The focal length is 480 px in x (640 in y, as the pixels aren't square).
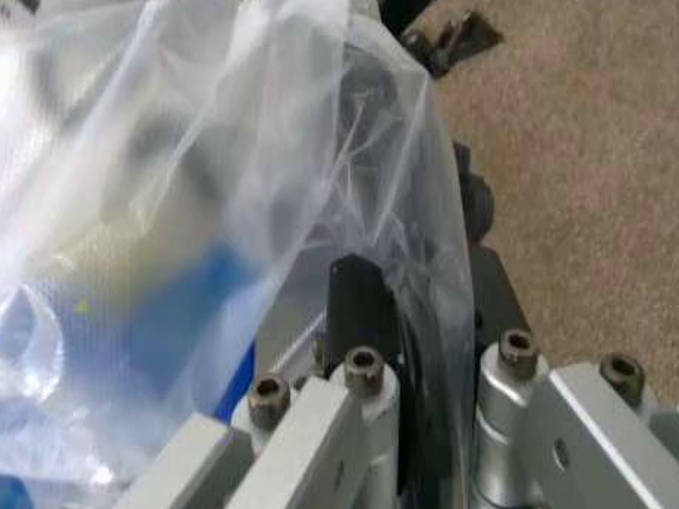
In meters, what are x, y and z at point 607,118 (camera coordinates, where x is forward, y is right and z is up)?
(0.380, 0.220, 0.084)

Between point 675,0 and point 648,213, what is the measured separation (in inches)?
5.27

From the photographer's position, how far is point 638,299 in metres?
0.343

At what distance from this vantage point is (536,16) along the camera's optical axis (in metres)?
0.431

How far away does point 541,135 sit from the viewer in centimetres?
41.0

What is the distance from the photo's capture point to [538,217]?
1.308 ft

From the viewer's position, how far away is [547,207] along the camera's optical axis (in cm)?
39.6

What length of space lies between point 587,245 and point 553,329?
0.057 metres

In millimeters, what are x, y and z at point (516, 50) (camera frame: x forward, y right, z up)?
(437, 166, 143)

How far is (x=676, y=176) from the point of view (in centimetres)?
34.3

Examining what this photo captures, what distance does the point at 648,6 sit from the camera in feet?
1.233

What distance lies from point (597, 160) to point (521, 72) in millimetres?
96

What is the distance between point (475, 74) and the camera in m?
0.457

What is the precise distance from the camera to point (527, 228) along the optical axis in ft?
1.322

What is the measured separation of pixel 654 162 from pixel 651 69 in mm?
60

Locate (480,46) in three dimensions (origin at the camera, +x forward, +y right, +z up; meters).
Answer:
(0.459, 0.138, 0.153)
